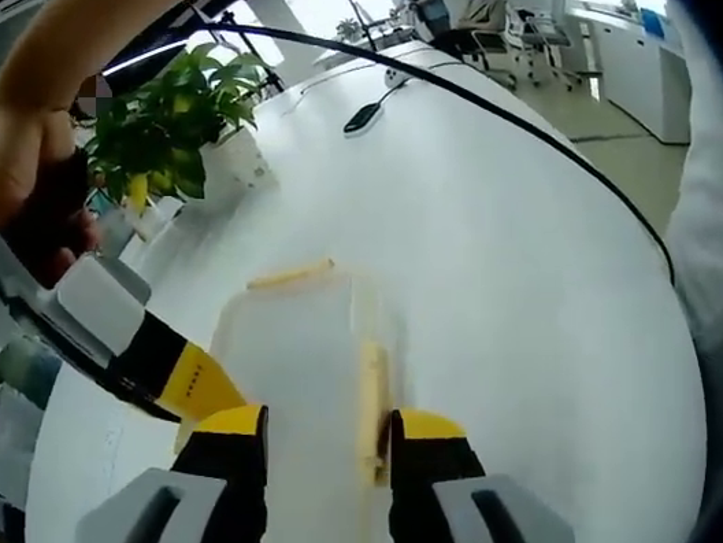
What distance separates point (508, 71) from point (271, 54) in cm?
308.4

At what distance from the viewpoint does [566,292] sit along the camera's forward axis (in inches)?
6.63

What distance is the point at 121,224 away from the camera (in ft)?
6.583

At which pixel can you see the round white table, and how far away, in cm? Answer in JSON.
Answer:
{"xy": [514, 279], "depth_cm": 19.4}

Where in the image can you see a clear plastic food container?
(301, 347)

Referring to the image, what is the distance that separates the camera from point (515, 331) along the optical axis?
0.170 metres

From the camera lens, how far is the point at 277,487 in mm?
152

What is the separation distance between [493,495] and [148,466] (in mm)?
327

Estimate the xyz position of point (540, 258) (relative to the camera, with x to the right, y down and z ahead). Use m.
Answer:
(0.139, -0.010, 0.194)

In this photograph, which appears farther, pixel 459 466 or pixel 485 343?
pixel 485 343

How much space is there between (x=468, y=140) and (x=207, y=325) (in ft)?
1.296

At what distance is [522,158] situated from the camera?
0.890ft

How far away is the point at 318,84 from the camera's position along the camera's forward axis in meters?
1.078

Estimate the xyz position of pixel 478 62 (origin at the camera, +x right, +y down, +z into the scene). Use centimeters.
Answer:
(117.8, -196.8, 206.5)

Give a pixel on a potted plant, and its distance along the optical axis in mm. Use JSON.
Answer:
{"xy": [171, 121], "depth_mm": 322}

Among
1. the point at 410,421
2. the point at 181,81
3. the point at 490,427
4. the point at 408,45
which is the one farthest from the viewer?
the point at 408,45

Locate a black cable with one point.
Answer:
(473, 100)

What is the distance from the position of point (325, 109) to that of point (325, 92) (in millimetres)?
257

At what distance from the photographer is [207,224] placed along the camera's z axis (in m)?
0.497

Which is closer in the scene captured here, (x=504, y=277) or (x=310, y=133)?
(x=504, y=277)

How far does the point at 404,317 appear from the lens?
21.2cm
